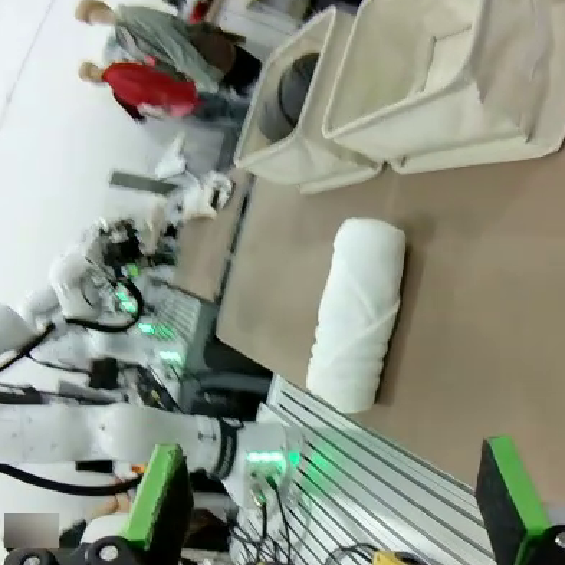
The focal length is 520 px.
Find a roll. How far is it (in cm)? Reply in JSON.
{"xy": [360, 304], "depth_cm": 56.3}
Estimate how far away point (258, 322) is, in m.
0.989
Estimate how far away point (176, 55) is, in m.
2.320
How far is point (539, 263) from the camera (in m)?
0.434
